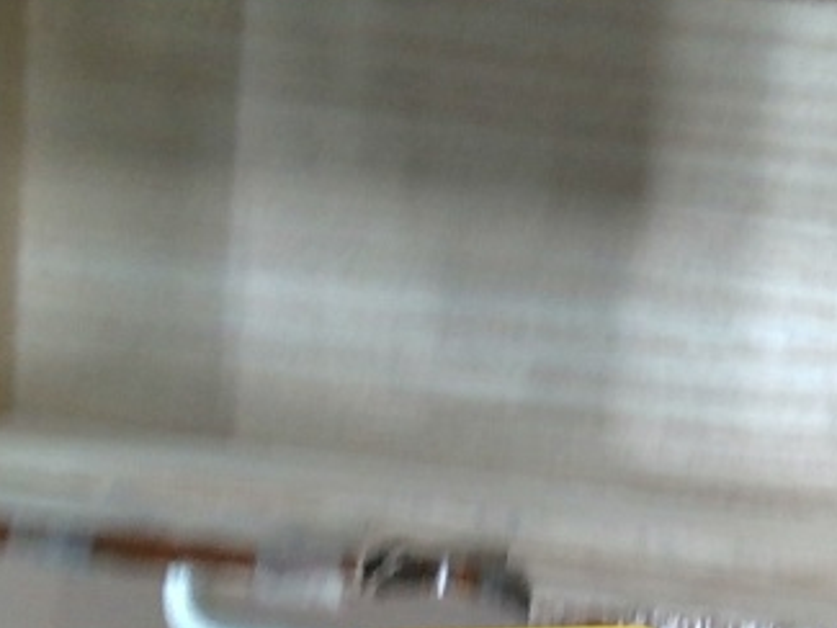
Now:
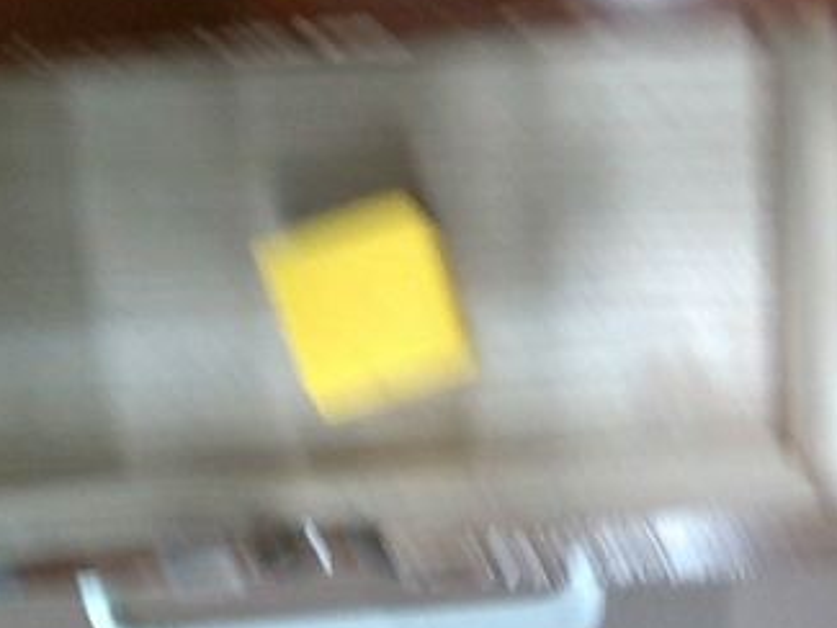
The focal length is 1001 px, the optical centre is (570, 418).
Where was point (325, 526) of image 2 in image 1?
[460, 563]
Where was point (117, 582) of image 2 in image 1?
[205, 575]
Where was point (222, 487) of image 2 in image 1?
[341, 474]
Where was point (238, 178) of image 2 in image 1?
[421, 114]
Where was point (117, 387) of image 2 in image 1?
[242, 334]
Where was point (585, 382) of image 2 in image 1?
[788, 427]
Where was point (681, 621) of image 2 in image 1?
out of view
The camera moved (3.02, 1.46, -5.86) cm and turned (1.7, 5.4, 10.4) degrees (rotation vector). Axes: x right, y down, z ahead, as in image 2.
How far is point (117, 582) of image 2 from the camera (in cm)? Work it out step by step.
Match in image 1: (205, 575)
Lens distortion: small
Without the rotation = (205, 575) rotated by (-1.7, -5.4, -10.4) degrees = (131, 687)
Shift in y = 687 - 582 = 105 px
Pixels from centre = 687 - 418 = 269 px
Depth = (focal length * move down - pixels from centre * move ahead) / shift = (1001 * 1.46 - 269 * (-5.86)) / 105 = (1461.46 - (-1576.34)) / 105 = 3037.8 / 105 = 28.9 cm
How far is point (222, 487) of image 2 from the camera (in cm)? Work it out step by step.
Match in image 1: (341, 474)
Lens distortion: small
Without the rotation = (341, 474) rotated by (-1.7, -5.4, -10.4) degrees = (256, 556)
Shift in y = 556 - 487 = 69 px
Pixels from centre = 556 - 418 = 138 px
Depth = (focal length * move down - pixels from centre * move ahead) / shift = (1001 * 1.46 - 138 * (-5.86)) / 69 = (1461.46 - (-808.68)) / 69 = 2270.14 / 69 = 32.9 cm
